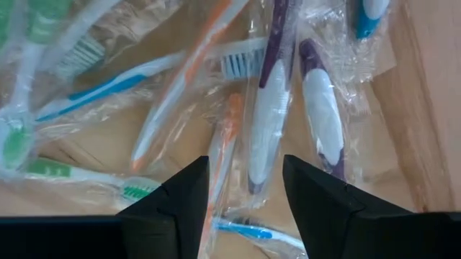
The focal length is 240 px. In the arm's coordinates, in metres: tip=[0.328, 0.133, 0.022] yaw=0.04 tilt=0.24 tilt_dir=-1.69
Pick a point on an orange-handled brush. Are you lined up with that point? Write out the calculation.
Orange-handled brush: at (219, 162)
Going straight down, the gripper lands at: (251, 163)
Gap right in the picture ≈ -0.018 m
Gap up in the picture ≈ -0.017 m
Picture right, in the arm's axes = (cos(yaw), sin(yaw)) = (cos(0.04), sin(0.04)) = (0.999, 0.040)
Picture up, in the arm's axes = (-sin(yaw), cos(yaw)) = (-0.040, 0.999)
Move = gap right × picture right + gap up × picture up = -0.018 × (0.999, 0.040) + (-0.017) × (-0.040, 0.999) = (-0.017, -0.018) m
New position = tip + move = (0.328, 0.133) + (-0.017, -0.018) = (0.311, 0.115) m
Distance to move = √((-0.017)² + (-0.018)²) = 0.025 m
Lined up (within 0.02 m)? 0.025 ≥ 0.02, so no
